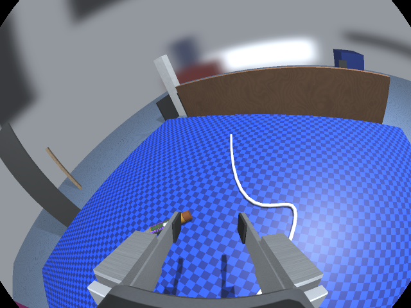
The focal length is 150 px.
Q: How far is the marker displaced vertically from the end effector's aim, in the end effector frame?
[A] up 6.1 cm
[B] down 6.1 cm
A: B
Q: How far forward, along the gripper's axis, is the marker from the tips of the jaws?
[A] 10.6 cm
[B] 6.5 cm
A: A
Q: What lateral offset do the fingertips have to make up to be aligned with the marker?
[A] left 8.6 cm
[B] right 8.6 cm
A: A
